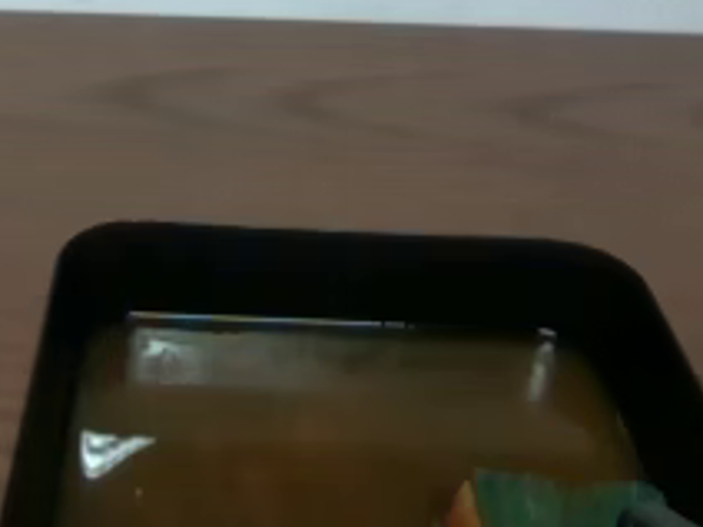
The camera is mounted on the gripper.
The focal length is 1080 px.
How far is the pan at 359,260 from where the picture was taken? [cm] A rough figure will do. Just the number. 36
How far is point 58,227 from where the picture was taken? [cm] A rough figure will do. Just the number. 41
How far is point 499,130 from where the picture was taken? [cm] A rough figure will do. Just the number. 52
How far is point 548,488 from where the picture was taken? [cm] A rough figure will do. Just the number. 30
